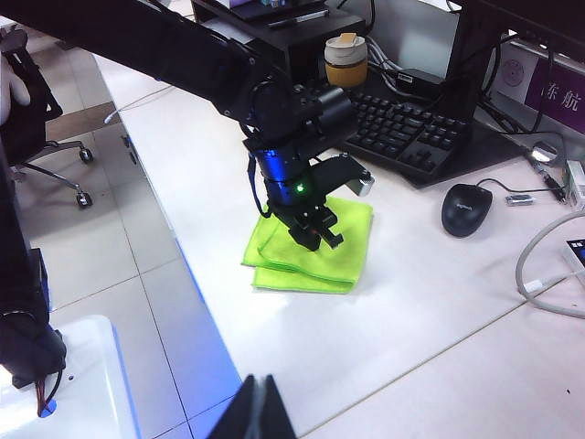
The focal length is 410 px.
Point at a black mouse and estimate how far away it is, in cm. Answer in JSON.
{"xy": [468, 201], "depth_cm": 59.6}
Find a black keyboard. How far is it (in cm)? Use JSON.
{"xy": [403, 137], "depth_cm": 70.5}
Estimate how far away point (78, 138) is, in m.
2.39
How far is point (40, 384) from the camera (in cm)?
45.1
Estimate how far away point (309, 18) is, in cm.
93.3
